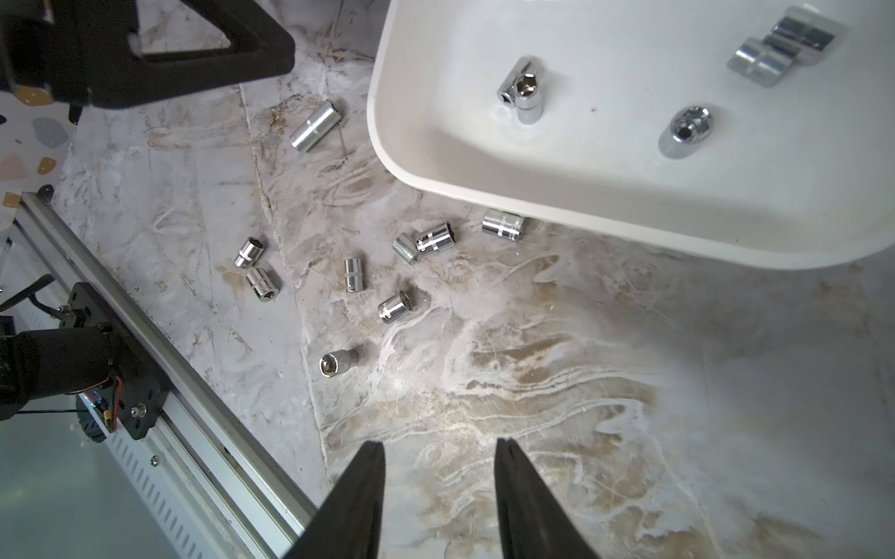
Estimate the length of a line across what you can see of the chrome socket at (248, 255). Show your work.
Physical size ≈ 2.9 cm
Opposite edges: (240, 268), (258, 239)
Size in the image = √((258 - 240)² + (268 - 239)²) = 34 px
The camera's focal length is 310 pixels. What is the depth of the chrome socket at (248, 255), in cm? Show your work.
Distance from the camera = focal length × physical size / size in the image = 310 × 2.9 / 34 = 26.4 cm
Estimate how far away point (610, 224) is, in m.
0.136
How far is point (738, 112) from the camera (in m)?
0.175
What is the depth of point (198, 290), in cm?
32.1
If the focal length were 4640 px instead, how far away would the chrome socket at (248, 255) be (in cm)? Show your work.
Distance from the camera = focal length × physical size / size in the image = 4640 × 2.9 / 34 = 395.8 cm
